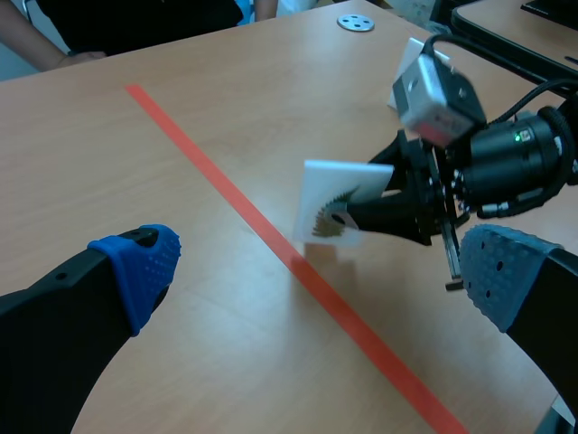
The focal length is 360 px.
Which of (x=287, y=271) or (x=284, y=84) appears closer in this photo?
(x=287, y=271)

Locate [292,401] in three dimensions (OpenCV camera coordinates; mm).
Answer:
(0, 133, 266)

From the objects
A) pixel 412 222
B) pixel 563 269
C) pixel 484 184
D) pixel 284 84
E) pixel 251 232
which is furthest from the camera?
pixel 284 84

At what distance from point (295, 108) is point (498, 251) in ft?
1.456

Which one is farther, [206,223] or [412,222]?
[206,223]

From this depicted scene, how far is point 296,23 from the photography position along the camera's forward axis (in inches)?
26.63

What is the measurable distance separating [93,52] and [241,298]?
70.6 cm

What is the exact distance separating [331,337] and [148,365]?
14.8 centimetres

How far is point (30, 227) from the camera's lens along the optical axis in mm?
340

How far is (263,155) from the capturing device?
434 millimetres

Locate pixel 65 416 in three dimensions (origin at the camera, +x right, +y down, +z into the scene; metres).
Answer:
(-0.046, 0.039, 0.072)

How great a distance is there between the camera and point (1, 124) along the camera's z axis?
1.399 feet

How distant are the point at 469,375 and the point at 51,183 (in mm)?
444

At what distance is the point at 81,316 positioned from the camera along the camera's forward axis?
76 mm

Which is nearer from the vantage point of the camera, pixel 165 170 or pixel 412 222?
pixel 412 222

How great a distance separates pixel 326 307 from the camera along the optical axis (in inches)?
12.45

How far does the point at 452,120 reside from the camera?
0.196m

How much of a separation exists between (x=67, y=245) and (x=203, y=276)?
13.4cm

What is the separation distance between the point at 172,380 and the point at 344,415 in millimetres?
132

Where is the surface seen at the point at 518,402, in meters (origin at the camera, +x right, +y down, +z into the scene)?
(0.180, 0.141, 0.279)

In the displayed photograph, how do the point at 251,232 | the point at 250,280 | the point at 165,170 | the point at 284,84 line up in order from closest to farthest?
the point at 250,280, the point at 251,232, the point at 165,170, the point at 284,84

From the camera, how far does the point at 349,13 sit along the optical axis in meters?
0.732

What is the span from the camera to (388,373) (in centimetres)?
28.5
